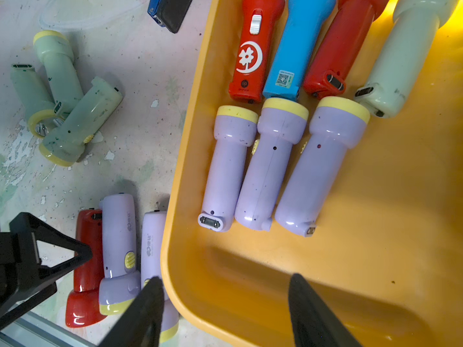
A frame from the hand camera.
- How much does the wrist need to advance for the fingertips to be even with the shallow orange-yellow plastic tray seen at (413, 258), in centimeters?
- Still 8.2 centimeters.
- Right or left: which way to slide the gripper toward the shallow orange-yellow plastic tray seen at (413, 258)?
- My answer: right.
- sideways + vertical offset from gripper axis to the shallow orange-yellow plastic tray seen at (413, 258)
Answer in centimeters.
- It's 17.7 centimeters to the right and 7.9 centimeters down.
